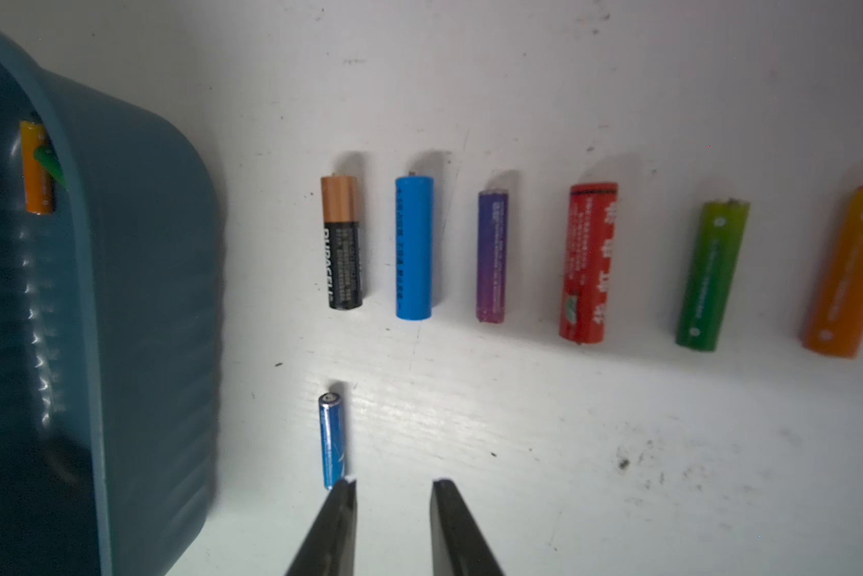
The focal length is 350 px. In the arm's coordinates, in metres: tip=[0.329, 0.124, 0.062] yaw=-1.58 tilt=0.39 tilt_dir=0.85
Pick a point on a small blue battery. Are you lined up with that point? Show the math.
Small blue battery: at (413, 202)
Where the gripper would land: (424, 402)
Offset right in the picture ≈ -0.005 m
Offset up in the picture ≈ 0.076 m
Picture right, in the arm's axes = (cos(yaw), sin(yaw)) = (cos(-1.58), sin(-1.58)) = (-0.009, -1.000)
Picture up, in the arm's axes = (-sin(yaw), cos(yaw)) = (1.000, -0.009)
Move = offset right × picture right + offset up × picture up = -0.005 × (-0.009, -1.000) + 0.076 × (1.000, -0.009) = (0.076, 0.004) m
Goal = tip + move = (0.329, 0.124) + (0.076, 0.004) = (0.405, 0.128) m
Distance to move = √(0.076² + 0.004²) = 0.076 m
Lined up (within 0.02 m)? 0.076 ≥ 0.02, so no
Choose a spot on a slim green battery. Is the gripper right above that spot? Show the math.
Slim green battery: at (724, 215)
Where the gripper would land: (424, 402)
Offset right in the picture ≈ 0.086 m
Offset up in the picture ≈ 0.073 m
Picture right, in the arm's axes = (cos(yaw), sin(yaw)) = (cos(-1.58), sin(-1.58)) = (-0.009, -1.000)
Picture up, in the arm's axes = (-sin(yaw), cos(yaw)) = (1.000, -0.009)
Move = offset right × picture right + offset up × picture up = 0.086 × (-0.009, -1.000) + 0.073 × (1.000, -0.009) = (0.072, -0.087) m
Goal = tip + move = (0.329, 0.124) + (0.072, -0.087) = (0.401, 0.037) m
Distance to move = √(0.072² + (-0.087)²) = 0.113 m
Lined up (within 0.02 m)? 0.113 ≥ 0.02, so no
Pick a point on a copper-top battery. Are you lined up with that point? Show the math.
Copper-top battery: at (341, 223)
Where the gripper would land: (424, 402)
Offset right in the picture ≈ -0.032 m
Offset up in the picture ≈ 0.069 m
Picture right, in the arm's axes = (cos(yaw), sin(yaw)) = (cos(-1.58), sin(-1.58)) = (-0.009, -1.000)
Picture up, in the arm's axes = (-sin(yaw), cos(yaw)) = (1.000, -0.009)
Move = offset right × picture right + offset up × picture up = -0.032 × (-0.009, -1.000) + 0.069 × (1.000, -0.009) = (0.069, 0.031) m
Goal = tip + move = (0.329, 0.124) + (0.069, 0.031) = (0.398, 0.155) m
Distance to move = √(0.069² + 0.031²) = 0.076 m
Lined up (within 0.02 m)? 0.076 ≥ 0.02, so no
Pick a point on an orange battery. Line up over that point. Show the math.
Orange battery: at (33, 131)
Where the gripper would land: (424, 402)
Offset right in the picture ≈ -0.196 m
Offset up in the picture ≈ 0.108 m
Picture right, in the arm's axes = (cos(yaw), sin(yaw)) = (cos(-1.58), sin(-1.58)) = (-0.009, -1.000)
Picture up, in the arm's axes = (-sin(yaw), cos(yaw)) = (1.000, -0.009)
Move = offset right × picture right + offset up × picture up = -0.196 × (-0.009, -1.000) + 0.108 × (1.000, -0.009) = (0.110, 0.195) m
Goal = tip + move = (0.329, 0.124) + (0.110, 0.195) = (0.439, 0.319) m
Distance to move = √(0.110² + 0.195²) = 0.224 m
Lined up to begin with (within 0.02 m)? 0.224 ≥ 0.02, so no
